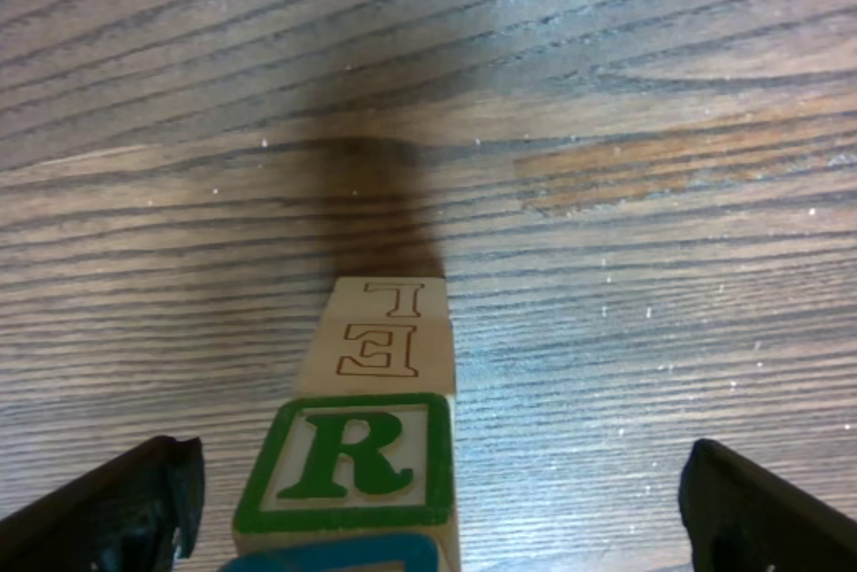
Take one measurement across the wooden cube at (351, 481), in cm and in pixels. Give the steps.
Physical span ≈ 2.9 cm
Opposite edges: (248, 481), (451, 481)
Span in pixels = 451 - 248 = 203 px
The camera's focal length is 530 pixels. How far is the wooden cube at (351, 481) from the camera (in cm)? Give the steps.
Distance from the camera = focal length · physical span / span in pixels = 530 · 2.9 / 203 = 7.6 cm
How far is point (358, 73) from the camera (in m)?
0.128
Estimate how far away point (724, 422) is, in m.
0.166
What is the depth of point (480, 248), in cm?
14.5
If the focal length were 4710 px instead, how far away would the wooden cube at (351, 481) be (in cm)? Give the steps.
Distance from the camera = focal length · physical span / span in pixels = 4710 · 2.9 / 203 = 67.3 cm
